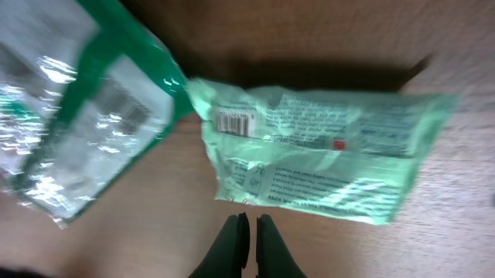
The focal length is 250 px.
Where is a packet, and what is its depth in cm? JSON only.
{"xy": [317, 151], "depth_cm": 12.3}
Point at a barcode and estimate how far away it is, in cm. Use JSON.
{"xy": [233, 122], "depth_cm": 13.8}
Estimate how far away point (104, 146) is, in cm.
19.3
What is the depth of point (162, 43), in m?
0.149
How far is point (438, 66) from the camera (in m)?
0.120
